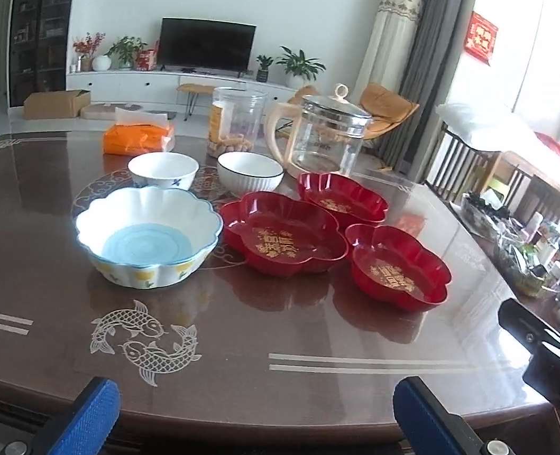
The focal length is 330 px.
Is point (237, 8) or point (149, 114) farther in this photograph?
point (237, 8)

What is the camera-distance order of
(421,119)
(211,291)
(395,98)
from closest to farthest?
(211,291)
(395,98)
(421,119)

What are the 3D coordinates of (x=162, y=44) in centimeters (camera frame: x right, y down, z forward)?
(-103.2, -177.6, 257.3)

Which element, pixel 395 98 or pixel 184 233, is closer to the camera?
pixel 184 233

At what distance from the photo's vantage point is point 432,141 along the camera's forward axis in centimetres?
241.2

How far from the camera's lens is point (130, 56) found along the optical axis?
100.90 inches

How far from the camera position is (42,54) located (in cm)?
230.4

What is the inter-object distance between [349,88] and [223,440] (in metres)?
3.207

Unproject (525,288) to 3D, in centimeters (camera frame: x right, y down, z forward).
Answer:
(65.5, 12.5, 67.4)

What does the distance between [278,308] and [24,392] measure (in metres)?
0.286

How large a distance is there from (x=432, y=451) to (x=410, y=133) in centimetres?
283.2

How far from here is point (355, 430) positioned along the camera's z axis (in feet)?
0.830

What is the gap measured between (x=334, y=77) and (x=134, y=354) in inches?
124.30

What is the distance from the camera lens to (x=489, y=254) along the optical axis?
0.824 meters

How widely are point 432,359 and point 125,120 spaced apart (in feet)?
2.335

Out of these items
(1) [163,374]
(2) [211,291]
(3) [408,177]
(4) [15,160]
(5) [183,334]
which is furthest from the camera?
(3) [408,177]

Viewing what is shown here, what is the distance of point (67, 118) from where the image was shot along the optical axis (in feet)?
7.855

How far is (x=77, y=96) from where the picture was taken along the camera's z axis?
2360 millimetres

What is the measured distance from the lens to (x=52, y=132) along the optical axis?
0.710 m

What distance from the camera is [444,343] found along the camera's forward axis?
1.232 feet

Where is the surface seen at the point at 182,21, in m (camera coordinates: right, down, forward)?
(-0.827, -1.957, 2.485)

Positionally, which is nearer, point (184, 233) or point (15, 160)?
point (184, 233)

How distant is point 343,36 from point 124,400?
3.264m
